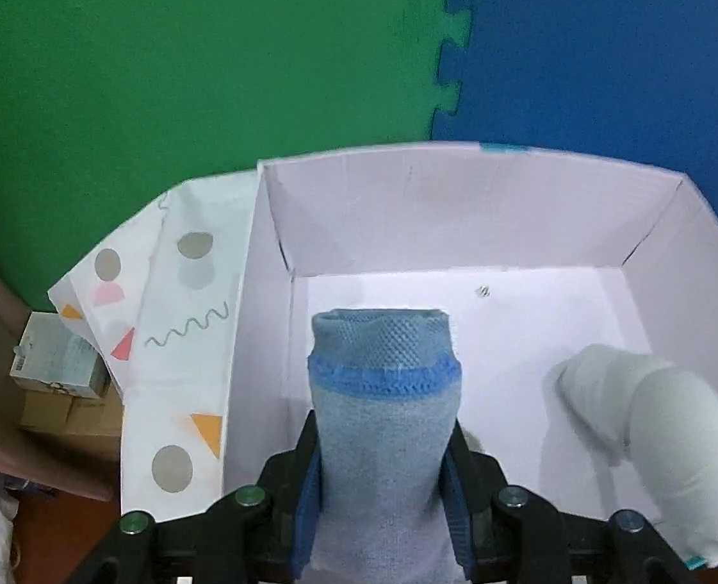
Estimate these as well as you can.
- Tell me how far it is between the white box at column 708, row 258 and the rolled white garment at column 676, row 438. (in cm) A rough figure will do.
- About 16 centimeters
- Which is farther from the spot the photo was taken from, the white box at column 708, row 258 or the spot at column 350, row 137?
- The spot at column 350, row 137
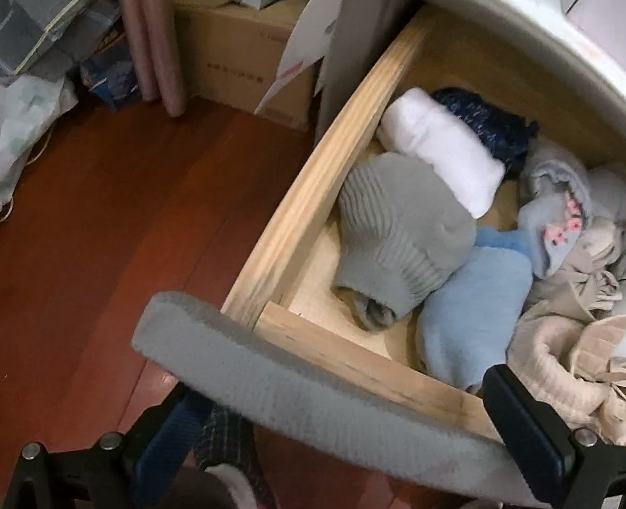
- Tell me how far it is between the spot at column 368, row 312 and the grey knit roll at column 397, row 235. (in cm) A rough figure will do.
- About 5 centimeters
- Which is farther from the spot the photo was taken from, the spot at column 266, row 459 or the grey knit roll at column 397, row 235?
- The spot at column 266, row 459
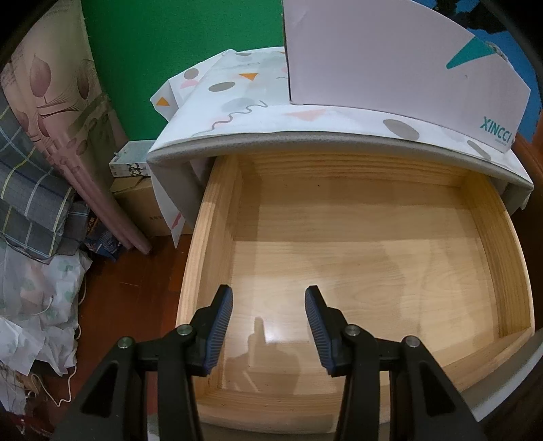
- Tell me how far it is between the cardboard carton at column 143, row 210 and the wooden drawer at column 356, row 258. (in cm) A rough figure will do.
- About 59 centimeters
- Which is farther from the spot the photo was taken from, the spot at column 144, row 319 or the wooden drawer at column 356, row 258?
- The spot at column 144, row 319
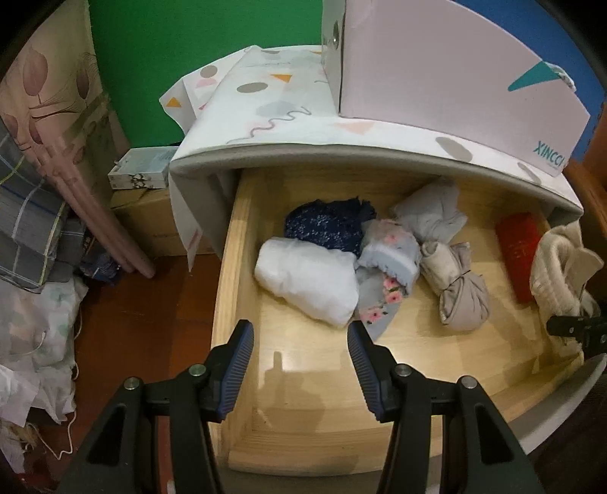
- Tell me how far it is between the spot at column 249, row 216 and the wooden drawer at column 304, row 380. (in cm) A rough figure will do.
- About 16 centimeters
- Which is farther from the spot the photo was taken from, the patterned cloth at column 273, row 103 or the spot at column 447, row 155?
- The patterned cloth at column 273, row 103
